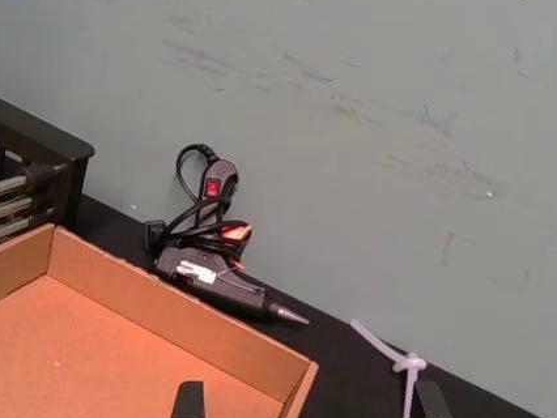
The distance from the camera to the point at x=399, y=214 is 38.7 centimetres.
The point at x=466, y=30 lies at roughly 33.7 centimetres from the camera.
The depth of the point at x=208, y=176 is 40.0 centimetres.
